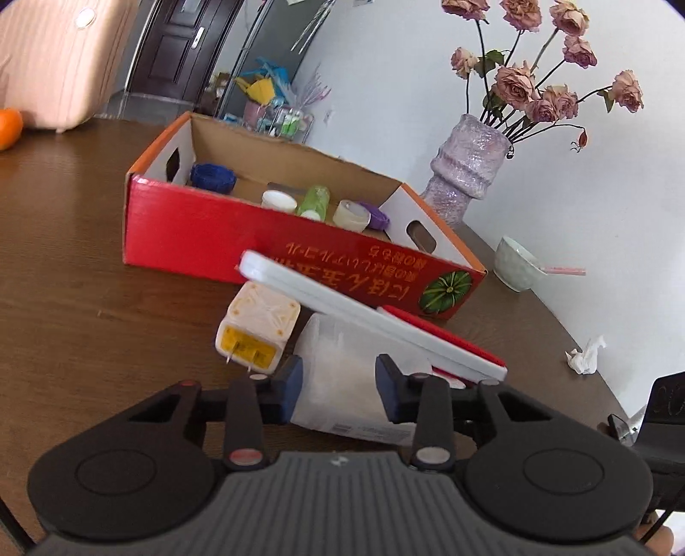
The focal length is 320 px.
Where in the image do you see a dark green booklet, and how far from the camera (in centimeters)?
I don't see the dark green booklet anywhere in the frame.
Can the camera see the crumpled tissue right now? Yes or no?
yes
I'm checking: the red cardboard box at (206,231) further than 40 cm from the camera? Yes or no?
no
